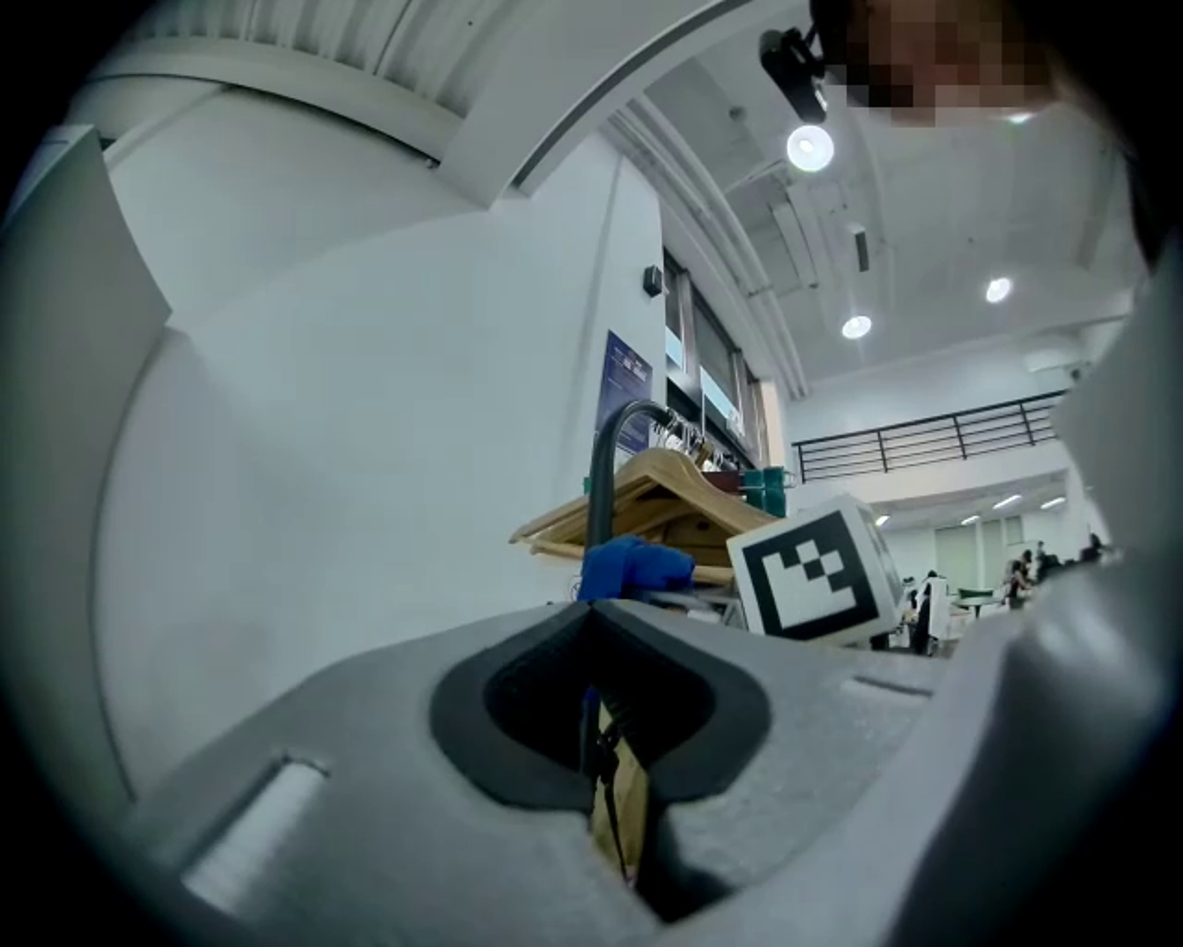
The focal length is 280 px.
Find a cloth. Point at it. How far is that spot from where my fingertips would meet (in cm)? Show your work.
Where the fingertips would meet: at (611, 598), depth ≈ 11.0 cm
Cloth: at (638, 566), depth ≈ 18.7 cm
Ahead = object depth − fingertip depth = 18.7 − 11.0 = 7.7 cm
Right of the fingertips ≈ 2.4 cm
Down from the fingertips ≈ 1.4 cm
Distance = √(ahead² + right² + down²) = √(7.7² + 2.4² + 1.4²) = 8.2 cm
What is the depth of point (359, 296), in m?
0.455
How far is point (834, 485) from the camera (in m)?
4.161
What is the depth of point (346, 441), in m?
0.438
